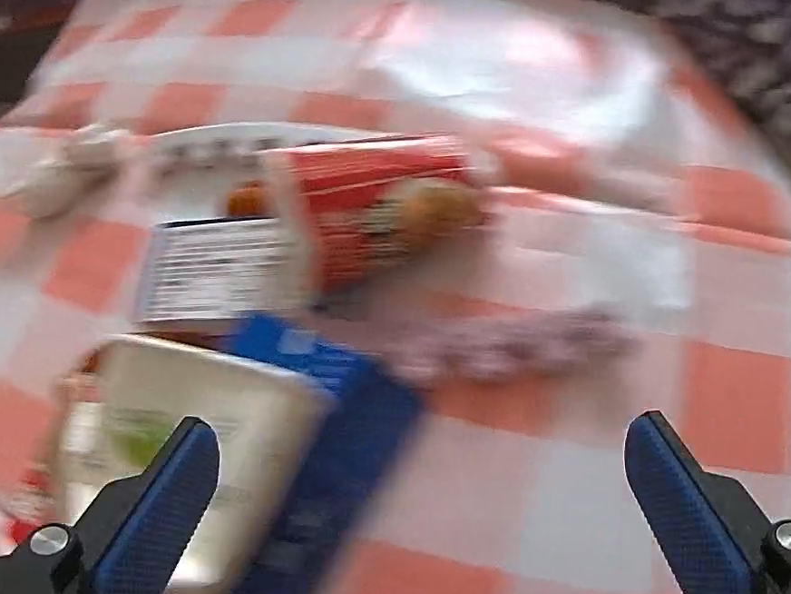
Hey, how wide's the red snack pack near (360, 203)?
Something like 2.1 inches.

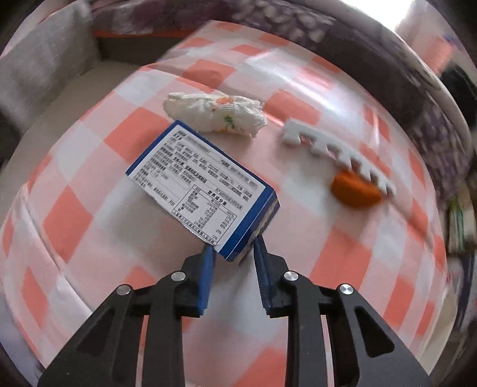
Hey, how wide's the box near (217, 199)?
Something like 2.0 inches.

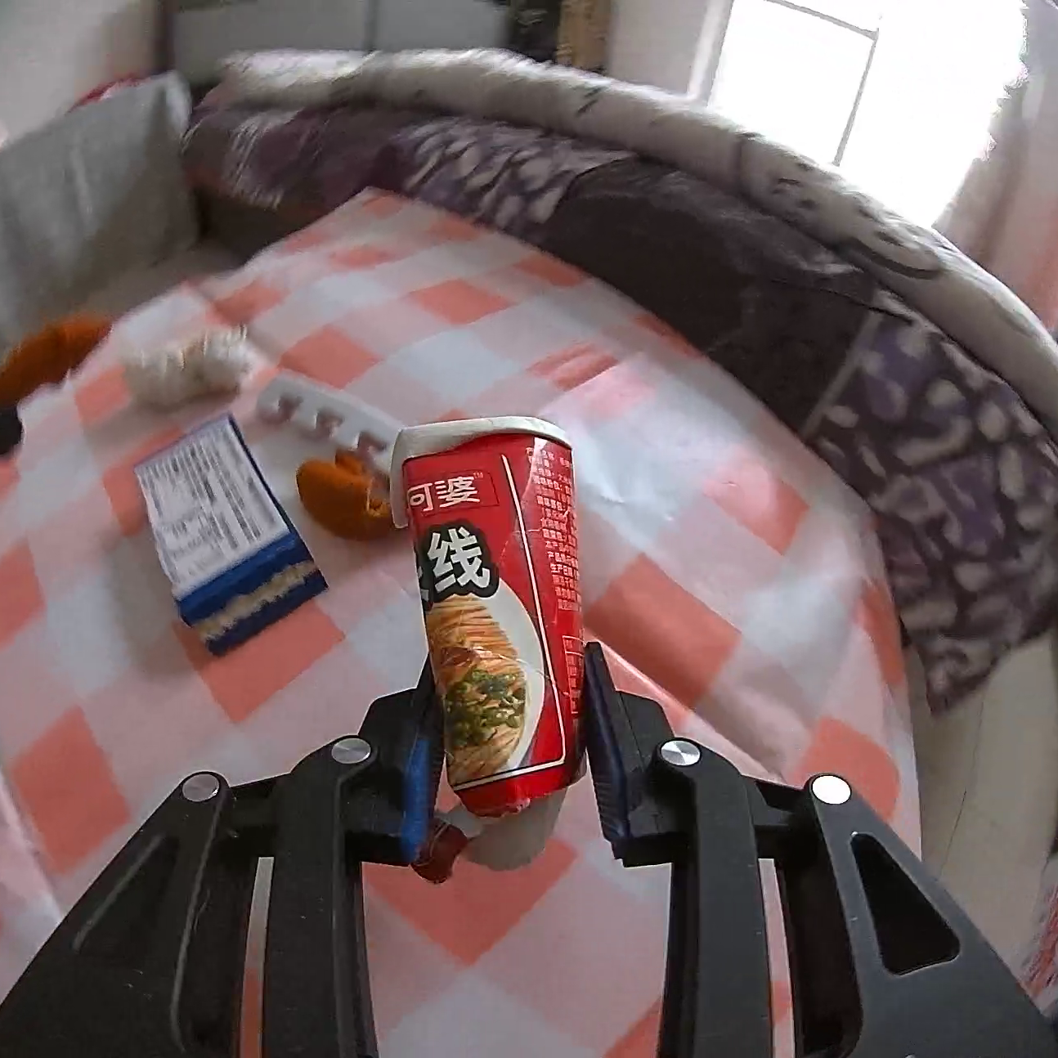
Hey, how wide's the red paper cup near (485, 492)?
Something like 1.3 inches.

